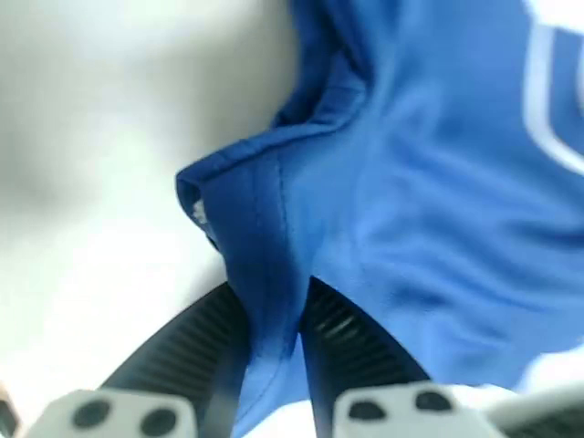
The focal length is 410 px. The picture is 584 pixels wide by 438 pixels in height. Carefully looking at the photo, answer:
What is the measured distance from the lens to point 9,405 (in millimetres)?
144

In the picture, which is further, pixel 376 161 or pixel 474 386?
pixel 474 386

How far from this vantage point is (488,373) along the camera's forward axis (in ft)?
0.60

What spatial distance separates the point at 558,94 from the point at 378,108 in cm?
6.2

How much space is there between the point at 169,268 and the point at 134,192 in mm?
28

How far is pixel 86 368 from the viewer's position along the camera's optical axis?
0.475ft

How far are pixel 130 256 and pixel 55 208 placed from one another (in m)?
0.03

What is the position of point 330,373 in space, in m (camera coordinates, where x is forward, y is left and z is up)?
(0.089, -0.007, -0.033)

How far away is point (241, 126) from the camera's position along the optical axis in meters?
0.12

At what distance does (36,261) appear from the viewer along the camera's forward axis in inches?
5.00

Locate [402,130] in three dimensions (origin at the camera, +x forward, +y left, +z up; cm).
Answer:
(12.8, -3.2, 2.8)

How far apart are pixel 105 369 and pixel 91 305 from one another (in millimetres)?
27

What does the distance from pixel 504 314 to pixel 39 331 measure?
0.17 metres

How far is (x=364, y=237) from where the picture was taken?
5.62 inches

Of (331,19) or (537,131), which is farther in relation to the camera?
(537,131)

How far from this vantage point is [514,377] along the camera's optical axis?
18.6cm

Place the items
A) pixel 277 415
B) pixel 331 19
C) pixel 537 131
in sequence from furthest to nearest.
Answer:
pixel 277 415, pixel 537 131, pixel 331 19

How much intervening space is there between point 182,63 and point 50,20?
0.110 feet

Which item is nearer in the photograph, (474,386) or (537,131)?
(537,131)

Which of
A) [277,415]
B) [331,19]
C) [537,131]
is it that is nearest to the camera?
[331,19]

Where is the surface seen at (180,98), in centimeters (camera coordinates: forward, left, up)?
(11.8, 3.4, 3.5)

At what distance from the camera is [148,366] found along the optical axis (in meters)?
0.09

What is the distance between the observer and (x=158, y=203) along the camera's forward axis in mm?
129
